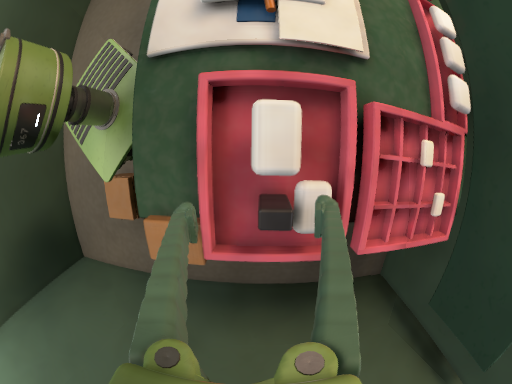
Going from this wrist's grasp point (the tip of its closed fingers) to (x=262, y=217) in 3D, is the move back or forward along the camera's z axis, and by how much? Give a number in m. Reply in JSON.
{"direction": "forward", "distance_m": 0.165}

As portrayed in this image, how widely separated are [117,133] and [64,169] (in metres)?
1.36

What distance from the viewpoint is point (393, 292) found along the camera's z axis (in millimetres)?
1153

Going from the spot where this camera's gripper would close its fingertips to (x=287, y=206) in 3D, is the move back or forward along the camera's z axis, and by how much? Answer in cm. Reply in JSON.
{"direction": "forward", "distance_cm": 18.0}

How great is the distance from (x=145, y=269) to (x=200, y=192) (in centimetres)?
145.6

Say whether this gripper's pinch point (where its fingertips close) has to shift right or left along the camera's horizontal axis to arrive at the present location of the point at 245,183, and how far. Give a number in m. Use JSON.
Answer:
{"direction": "left", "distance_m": 0.027}

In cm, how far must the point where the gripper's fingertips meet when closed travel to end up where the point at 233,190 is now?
29.3

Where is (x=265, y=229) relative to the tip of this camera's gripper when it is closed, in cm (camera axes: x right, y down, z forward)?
(2.1, 5.1, 17.2)

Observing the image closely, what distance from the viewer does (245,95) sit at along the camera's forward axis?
460mm

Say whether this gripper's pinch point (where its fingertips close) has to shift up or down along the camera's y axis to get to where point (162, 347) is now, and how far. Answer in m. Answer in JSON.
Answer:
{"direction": "down", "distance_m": 0.026}

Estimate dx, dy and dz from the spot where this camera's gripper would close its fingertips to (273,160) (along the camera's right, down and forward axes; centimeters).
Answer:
(3.8, -9.3, 17.2)

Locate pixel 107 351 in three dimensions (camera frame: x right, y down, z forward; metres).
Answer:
(-0.849, 0.912, 0.611)

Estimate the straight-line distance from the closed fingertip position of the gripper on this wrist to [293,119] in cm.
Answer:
24.7

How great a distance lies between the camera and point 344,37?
377mm

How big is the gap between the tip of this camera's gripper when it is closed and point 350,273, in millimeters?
154

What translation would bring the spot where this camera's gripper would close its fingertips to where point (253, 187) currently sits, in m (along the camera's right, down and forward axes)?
(-0.006, -0.039, 0.283)

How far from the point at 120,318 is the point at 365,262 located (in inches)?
75.37

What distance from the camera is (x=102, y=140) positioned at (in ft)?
2.28

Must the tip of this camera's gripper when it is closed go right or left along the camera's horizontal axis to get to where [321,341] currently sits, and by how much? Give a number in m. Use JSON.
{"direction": "right", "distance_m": 0.024}

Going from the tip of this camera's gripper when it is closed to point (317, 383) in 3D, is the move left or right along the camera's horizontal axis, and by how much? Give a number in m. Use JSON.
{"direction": "right", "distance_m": 0.016}
